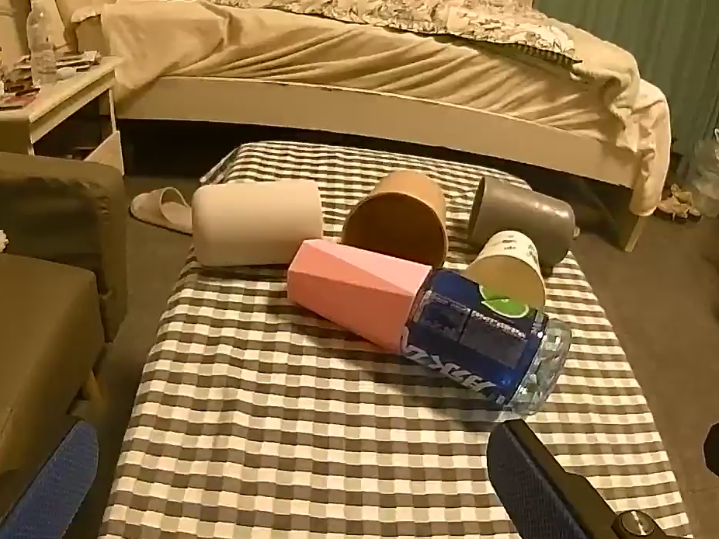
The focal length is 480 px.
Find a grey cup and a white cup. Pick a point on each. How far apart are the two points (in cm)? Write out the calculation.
Grey cup: at (524, 215), depth: about 40.7 cm
White cup: at (256, 223), depth: about 36.7 cm
Gap in the image plane: about 24.6 cm
Depth gap = 40.7 - 36.7 = 4.0 cm
Straight-line distance = sqrt(gap in the image plane^2 + depth gap^2) = sqrt(24.6^2 + 4.0^2) = 24.9 cm
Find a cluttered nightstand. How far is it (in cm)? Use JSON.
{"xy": [29, 97], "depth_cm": 87.3}
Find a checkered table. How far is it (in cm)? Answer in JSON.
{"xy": [309, 493], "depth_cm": 25.4}
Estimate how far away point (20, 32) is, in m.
1.15
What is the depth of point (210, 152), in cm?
165.0
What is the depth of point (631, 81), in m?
1.07
